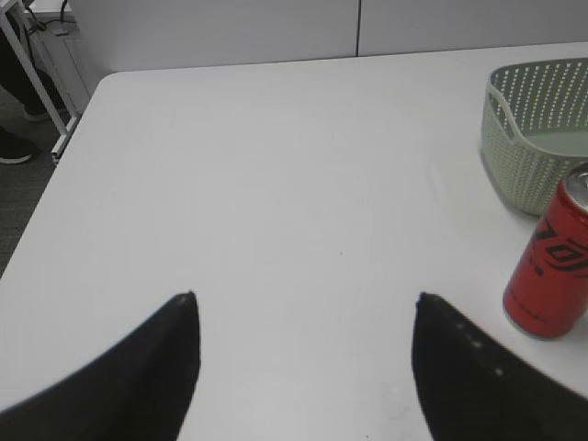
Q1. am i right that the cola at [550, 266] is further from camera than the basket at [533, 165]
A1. No

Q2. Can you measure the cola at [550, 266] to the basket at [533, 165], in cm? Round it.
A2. 13 centimeters

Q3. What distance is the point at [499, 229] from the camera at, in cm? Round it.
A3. 46 centimeters

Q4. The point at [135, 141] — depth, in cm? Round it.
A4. 55 centimeters

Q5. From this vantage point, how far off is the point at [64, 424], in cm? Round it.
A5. 6 centimeters

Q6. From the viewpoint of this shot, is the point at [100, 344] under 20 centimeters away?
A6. No

